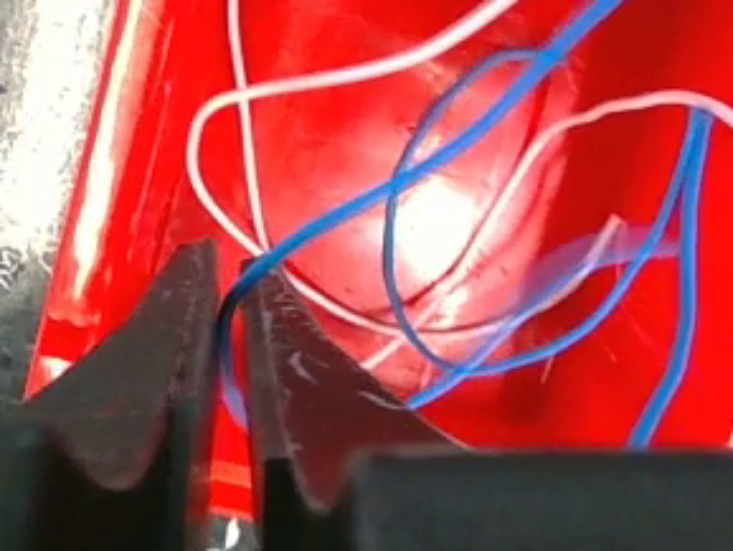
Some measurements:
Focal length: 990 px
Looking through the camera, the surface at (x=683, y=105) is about 217 mm away.
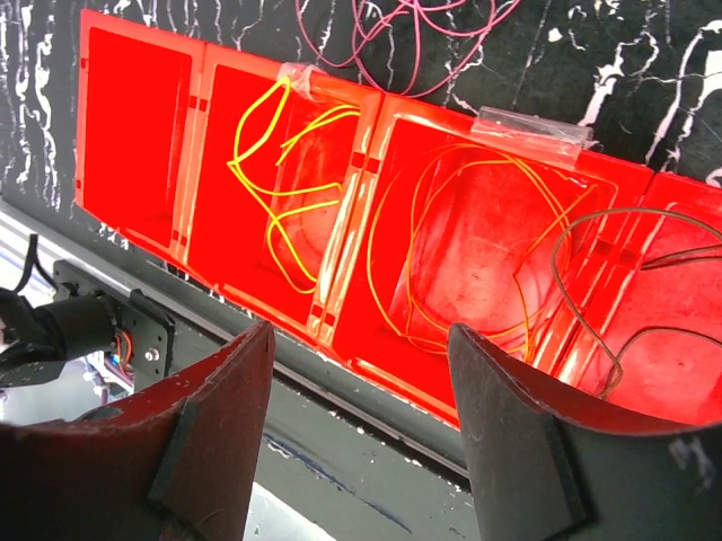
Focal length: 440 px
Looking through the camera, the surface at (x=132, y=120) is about 350 mm away.
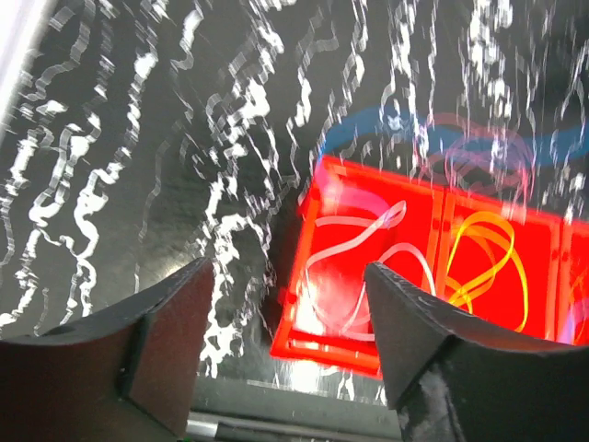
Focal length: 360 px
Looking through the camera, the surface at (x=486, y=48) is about 455 mm away.
